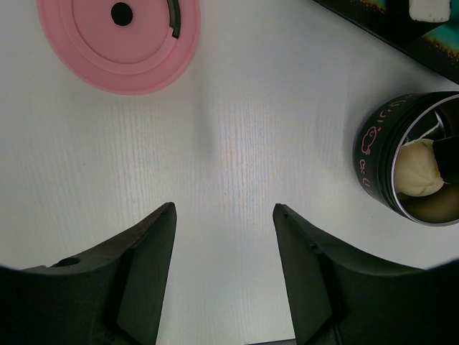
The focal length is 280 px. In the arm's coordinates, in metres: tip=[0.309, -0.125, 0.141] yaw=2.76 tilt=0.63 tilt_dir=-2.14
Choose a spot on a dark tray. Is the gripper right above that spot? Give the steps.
Dark tray: at (435, 48)
Where the gripper would land: (210, 161)
Error right in the picture ≈ 0.206 m
Error up in the picture ≈ 0.109 m
Picture right, in the arm's axes = (cos(yaw), sin(yaw)) = (cos(2.76), sin(2.76)) = (-0.928, 0.372)
Picture up, in the arm's axes = (-sin(yaw), cos(yaw)) = (-0.372, -0.928)
Move = error right · picture right + error up · picture up = 0.206 · (-0.928, 0.372) + 0.109 · (-0.372, -0.928) = (-0.232, -0.025) m
Target = tip + move = (0.309, -0.125) + (-0.232, -0.025) = (0.077, -0.150) m
Distance to move = √((-0.232)² + (-0.025)²) = 0.233 m
Lined up (within 0.02 m)? 0.233 ≥ 0.02, so no
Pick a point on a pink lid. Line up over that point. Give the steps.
Pink lid: at (130, 47)
Where the gripper would land: (210, 161)
Error right in the picture ≈ -0.065 m
Error up in the picture ≈ 0.099 m
Picture right, in the arm's axes = (cos(yaw), sin(yaw)) = (cos(2.76), sin(2.76)) = (-0.928, 0.372)
Picture up, in the arm's axes = (-sin(yaw), cos(yaw)) = (-0.372, -0.928)
Move = error right · picture right + error up · picture up = -0.065 · (-0.928, 0.372) + 0.099 · (-0.372, -0.928) = (0.023, -0.116) m
Target = tip + move = (0.309, -0.125) + (0.023, -0.116) = (0.332, -0.241) m
Distance to move = √(0.023² + (-0.116)²) = 0.118 m
Already lined up (within 0.02 m)? 0.118 ≥ 0.02, so no
